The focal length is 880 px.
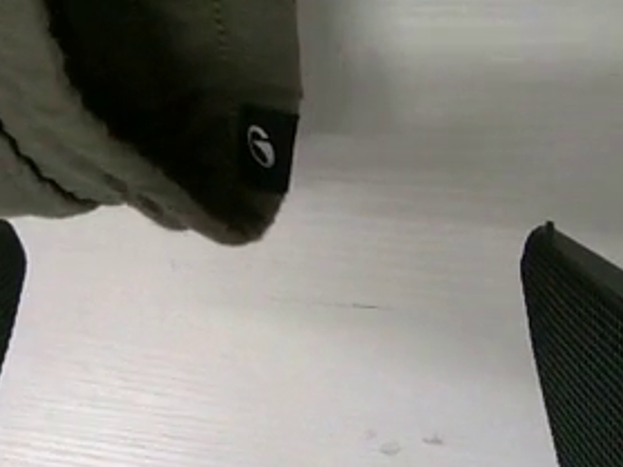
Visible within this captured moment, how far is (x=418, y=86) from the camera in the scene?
8.57 inches

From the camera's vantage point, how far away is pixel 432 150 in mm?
227

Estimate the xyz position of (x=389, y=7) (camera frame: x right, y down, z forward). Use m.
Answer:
(0.019, -0.055, 0.209)

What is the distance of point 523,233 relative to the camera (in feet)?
0.761

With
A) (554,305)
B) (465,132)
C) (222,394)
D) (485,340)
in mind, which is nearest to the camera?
(554,305)

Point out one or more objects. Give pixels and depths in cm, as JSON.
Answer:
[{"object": "small dark label", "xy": [264, 148], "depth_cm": 19.5}]

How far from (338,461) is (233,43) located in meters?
0.165

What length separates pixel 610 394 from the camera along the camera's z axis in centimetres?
11.1

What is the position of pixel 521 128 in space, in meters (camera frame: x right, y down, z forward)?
(0.052, -0.026, 0.216)

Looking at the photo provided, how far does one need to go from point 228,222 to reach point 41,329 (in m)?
0.136

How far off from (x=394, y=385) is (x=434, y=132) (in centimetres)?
8.8

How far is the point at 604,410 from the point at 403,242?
0.435 ft

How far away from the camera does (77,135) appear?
0.181 meters

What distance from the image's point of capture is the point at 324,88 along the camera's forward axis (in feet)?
0.741

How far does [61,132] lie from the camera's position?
183 millimetres

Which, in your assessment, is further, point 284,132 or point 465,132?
point 465,132

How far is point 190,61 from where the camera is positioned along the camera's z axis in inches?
7.52

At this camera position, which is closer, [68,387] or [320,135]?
[320,135]
